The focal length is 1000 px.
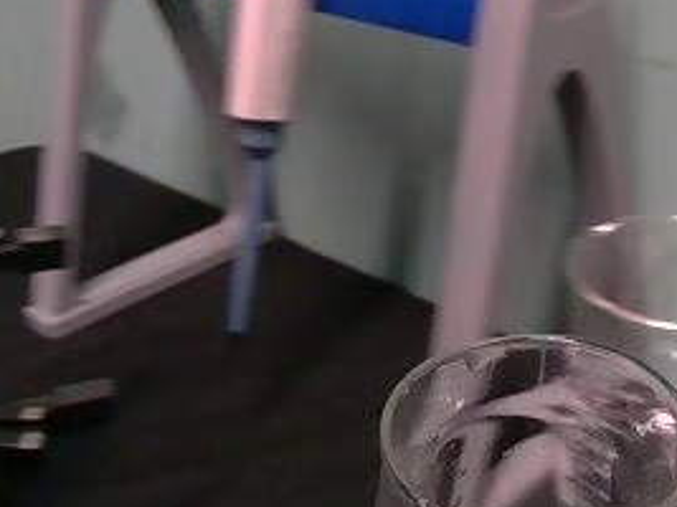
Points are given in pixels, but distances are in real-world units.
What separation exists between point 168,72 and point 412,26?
37.8 cm

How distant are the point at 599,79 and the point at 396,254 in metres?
0.246

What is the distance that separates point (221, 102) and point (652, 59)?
0.930 feet

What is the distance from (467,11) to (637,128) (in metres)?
0.126

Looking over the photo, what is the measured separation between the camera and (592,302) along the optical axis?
36.6 cm

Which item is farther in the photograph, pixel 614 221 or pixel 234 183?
pixel 234 183

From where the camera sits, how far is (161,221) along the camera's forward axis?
718 mm

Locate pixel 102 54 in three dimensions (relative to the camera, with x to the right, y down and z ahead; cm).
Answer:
(-17.6, -15.2, 77.8)

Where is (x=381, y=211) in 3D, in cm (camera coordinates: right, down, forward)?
(2.8, -2.6, 60.5)

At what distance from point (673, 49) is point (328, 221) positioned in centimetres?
28.1

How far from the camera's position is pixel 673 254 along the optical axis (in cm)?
41.8

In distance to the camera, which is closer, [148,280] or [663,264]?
[663,264]

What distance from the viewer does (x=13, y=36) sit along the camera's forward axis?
2.868 feet

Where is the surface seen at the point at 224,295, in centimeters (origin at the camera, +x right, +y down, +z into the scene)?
(-6.6, 2.4, 61.7)

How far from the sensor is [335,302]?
23.65 inches

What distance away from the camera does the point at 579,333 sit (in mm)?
388

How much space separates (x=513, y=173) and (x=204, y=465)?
0.700 feet

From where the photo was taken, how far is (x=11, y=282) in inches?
25.20

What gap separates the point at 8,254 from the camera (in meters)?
0.399

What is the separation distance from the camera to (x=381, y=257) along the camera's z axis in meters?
0.619

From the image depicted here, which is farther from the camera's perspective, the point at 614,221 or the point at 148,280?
the point at 148,280
